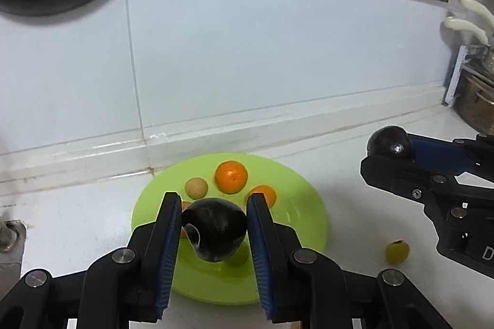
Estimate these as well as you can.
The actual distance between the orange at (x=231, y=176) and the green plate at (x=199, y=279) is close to 0.134 meters.
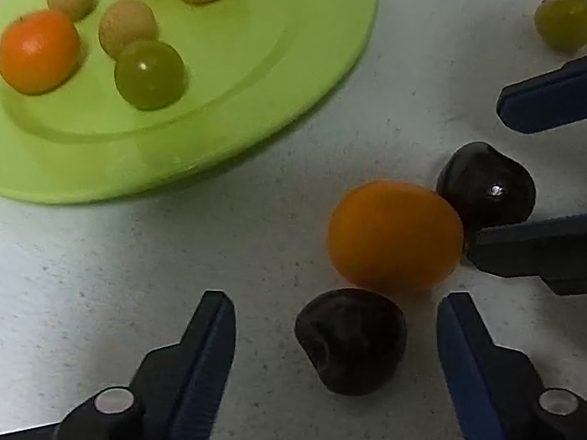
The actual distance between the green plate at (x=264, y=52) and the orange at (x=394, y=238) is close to 0.119 meters.
